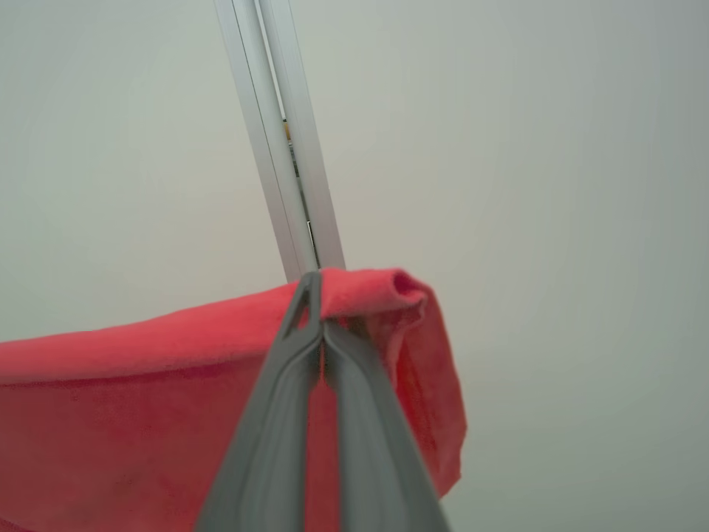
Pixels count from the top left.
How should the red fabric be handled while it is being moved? Keep a firm pinch on its edge and move it slowly so that it doesn't slip or snag.
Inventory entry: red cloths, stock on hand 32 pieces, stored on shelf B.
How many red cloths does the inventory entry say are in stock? The entry says there are 32 pieces in stock.
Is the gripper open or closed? Closed, pinching the cloth
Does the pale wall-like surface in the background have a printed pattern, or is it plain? It looks plain, with no printed pattern.
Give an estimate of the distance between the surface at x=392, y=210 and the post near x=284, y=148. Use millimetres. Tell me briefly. The real-world distance between the surface at x=392, y=210 and the post near x=284, y=148 is approximately 133 millimetres.
